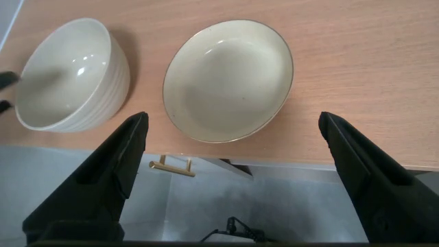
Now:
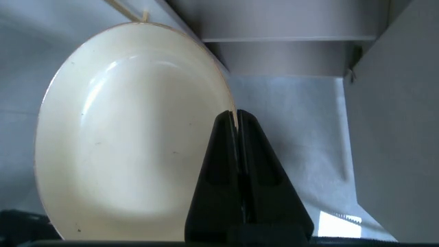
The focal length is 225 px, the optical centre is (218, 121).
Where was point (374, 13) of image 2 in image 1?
hidden
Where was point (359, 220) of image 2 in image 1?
out of view
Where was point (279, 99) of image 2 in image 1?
[305, 185]
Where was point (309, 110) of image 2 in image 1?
[337, 196]
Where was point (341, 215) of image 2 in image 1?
out of view
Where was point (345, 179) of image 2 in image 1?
out of view
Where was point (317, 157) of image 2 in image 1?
out of view
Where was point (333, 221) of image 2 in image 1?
out of view
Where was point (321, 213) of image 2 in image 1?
out of view
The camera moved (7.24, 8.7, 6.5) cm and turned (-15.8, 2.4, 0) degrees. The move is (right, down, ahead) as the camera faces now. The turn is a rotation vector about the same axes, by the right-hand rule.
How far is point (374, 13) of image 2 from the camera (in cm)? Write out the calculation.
Same point in image 1: hidden, so can't triangulate
Depth by eye ≈ 45.6 cm
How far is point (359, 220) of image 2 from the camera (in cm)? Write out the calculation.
Same point in image 1: out of view, so can't triangulate
Depth by eye ≈ 77.7 cm
